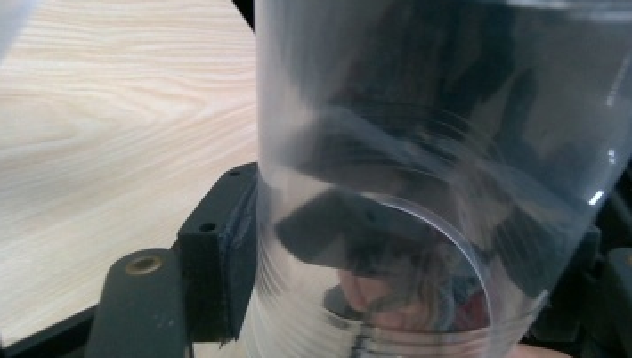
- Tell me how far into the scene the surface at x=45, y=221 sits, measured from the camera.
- 0.186 meters.
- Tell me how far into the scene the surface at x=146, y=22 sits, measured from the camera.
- 0.330 meters.
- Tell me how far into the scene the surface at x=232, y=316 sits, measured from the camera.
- 0.077 meters.
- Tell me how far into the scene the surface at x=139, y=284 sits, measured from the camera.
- 0.064 meters.
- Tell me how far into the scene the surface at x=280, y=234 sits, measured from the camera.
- 0.077 meters.
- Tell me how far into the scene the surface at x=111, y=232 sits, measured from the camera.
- 0.209 meters.
